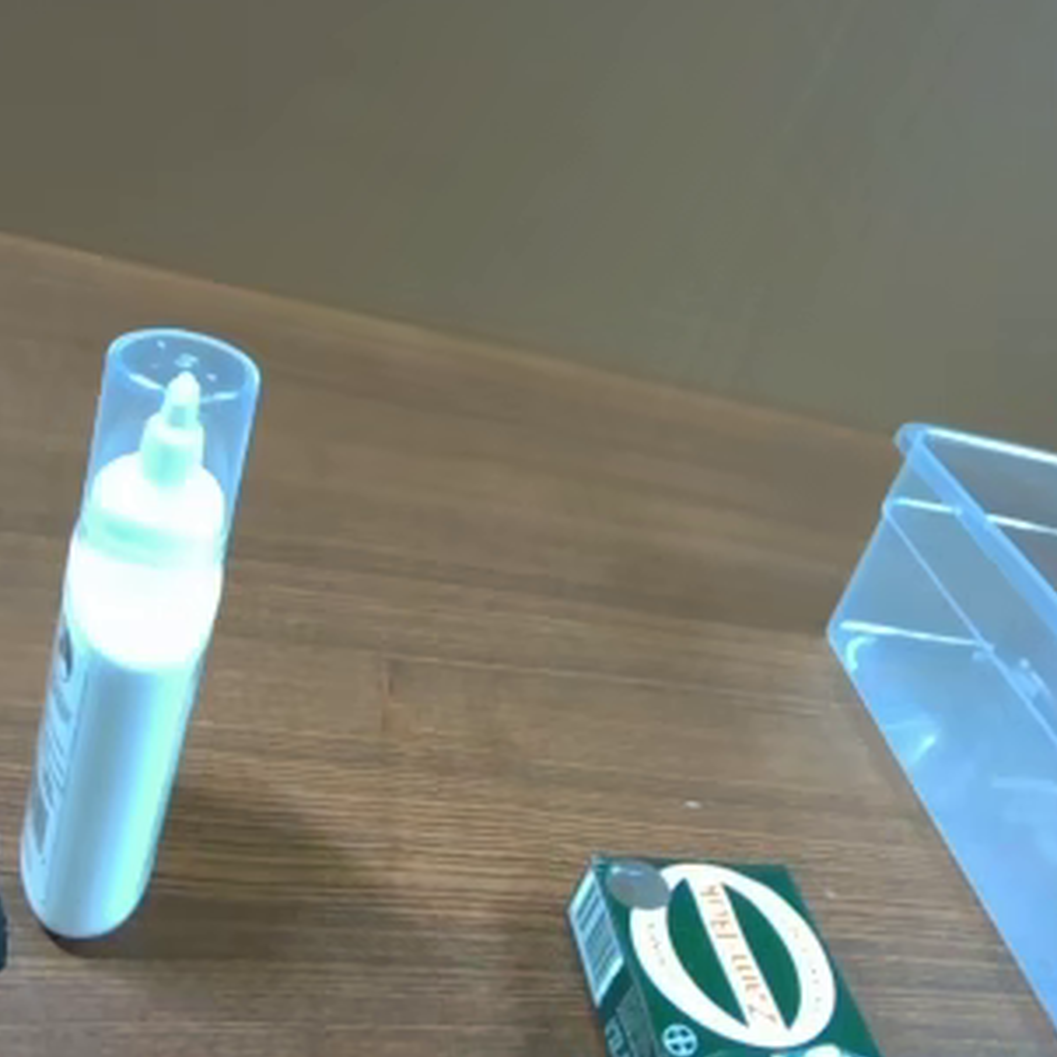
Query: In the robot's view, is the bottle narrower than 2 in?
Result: yes
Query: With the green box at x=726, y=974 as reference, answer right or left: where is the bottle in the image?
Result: left
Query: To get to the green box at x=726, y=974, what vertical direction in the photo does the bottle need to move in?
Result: down
